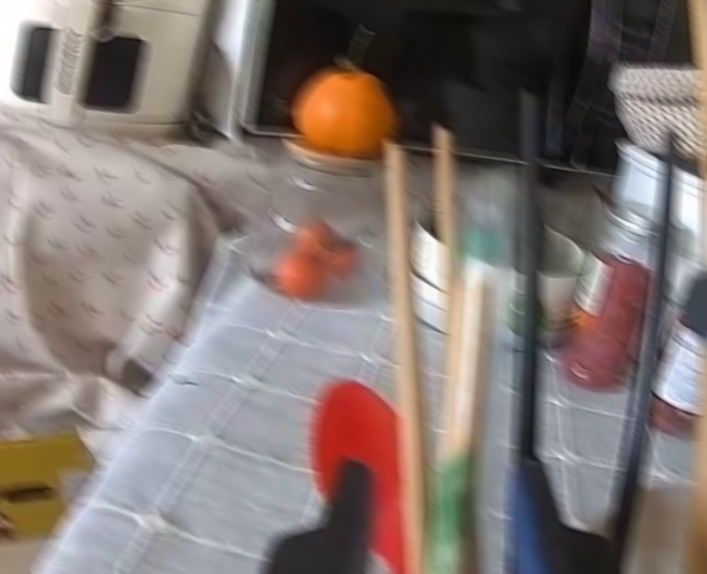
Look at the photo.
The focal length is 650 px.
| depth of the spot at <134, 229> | 23 in |
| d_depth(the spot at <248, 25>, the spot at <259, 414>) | 7 in |
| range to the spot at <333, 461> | 6 in |
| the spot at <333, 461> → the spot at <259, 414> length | 10 in |
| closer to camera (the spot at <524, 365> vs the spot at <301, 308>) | the spot at <524, 365> |
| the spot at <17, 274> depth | 22 in |
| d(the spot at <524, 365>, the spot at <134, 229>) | 20 in |
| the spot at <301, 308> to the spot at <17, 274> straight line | 11 in |
